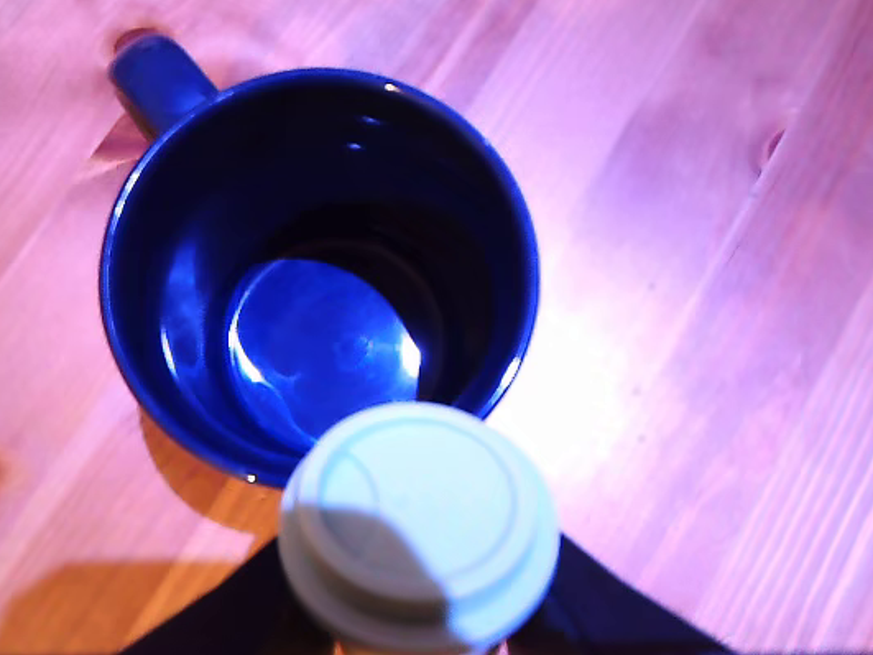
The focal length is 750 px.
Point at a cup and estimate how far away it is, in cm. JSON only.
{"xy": [165, 301], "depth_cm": 16.0}
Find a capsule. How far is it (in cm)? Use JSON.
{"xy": [420, 527], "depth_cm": 8.3}
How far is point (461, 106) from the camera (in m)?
0.246
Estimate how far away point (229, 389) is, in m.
0.211
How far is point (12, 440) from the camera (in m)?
0.223
